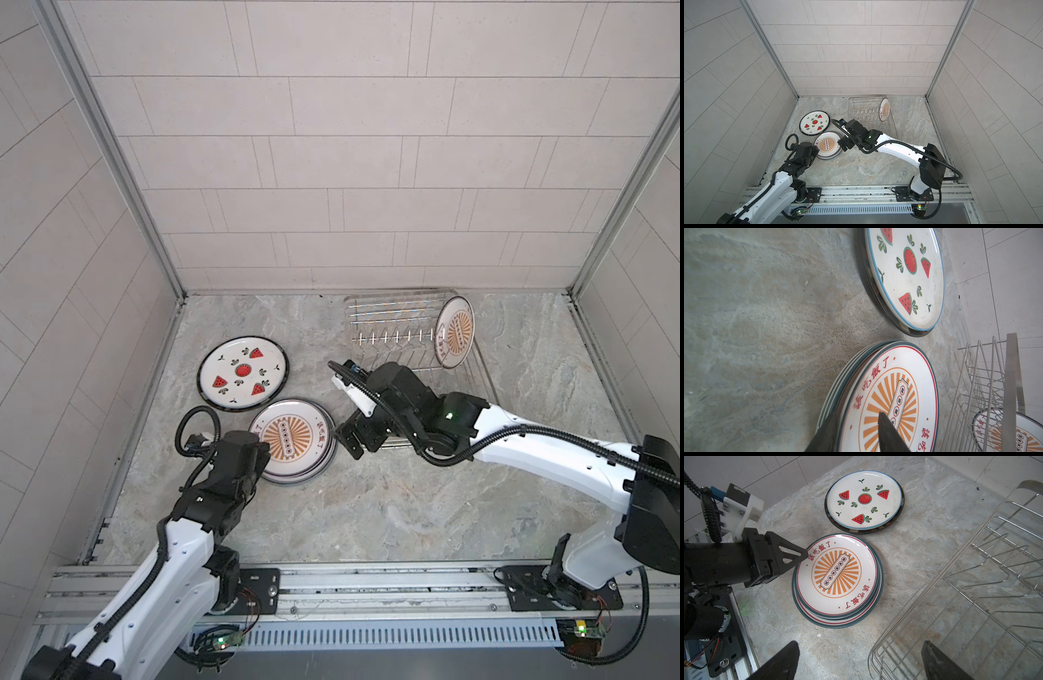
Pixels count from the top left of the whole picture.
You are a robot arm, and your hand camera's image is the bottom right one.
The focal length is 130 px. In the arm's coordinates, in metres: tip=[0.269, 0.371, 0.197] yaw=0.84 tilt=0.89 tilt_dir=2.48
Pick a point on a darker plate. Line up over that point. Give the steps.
Darker plate: pixel (864, 531)
Where the gripper would land: (863, 641)
Error right in the image ≈ 0.011 m
Error up in the image ≈ 0.234 m
Image right, in the arm's axes = (cos(yaw), sin(yaw)) = (cos(0.84), sin(0.84)) = (0.667, 0.745)
Image up, in the arm's axes = (-sin(yaw), cos(yaw)) = (-0.745, 0.667)
Move = error right × image right + error up × image up = 0.011 × (0.667, 0.745) + 0.234 × (-0.745, 0.667) = (-0.167, 0.164) m
New position = tip + move = (0.269, 0.371) + (-0.167, 0.164) = (0.102, 0.535) m
Distance to move = √((-0.167)² + 0.164²) = 0.234 m
Lined up before the move (within 0.02 m)? 0.234 ≥ 0.02, so no
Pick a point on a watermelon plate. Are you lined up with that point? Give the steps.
Watermelon plate: pixel (863, 498)
Where the gripper would land: (863, 641)
Error right in the image ≈ 0.012 m
Error up in the image ≈ 0.351 m
Image right, in the arm's axes = (cos(yaw), sin(yaw)) = (cos(0.84), sin(0.84)) = (0.667, 0.745)
Image up, in the arm's axes = (-sin(yaw), cos(yaw)) = (-0.745, 0.667)
Move = error right × image right + error up × image up = 0.012 × (0.667, 0.745) + 0.351 × (-0.745, 0.667) = (-0.253, 0.243) m
New position = tip + move = (0.269, 0.371) + (-0.253, 0.243) = (0.016, 0.614) m
Distance to move = √((-0.253)² + 0.243²) = 0.351 m
Lined up (within 0.02 m)? 0.351 ≥ 0.02, so no
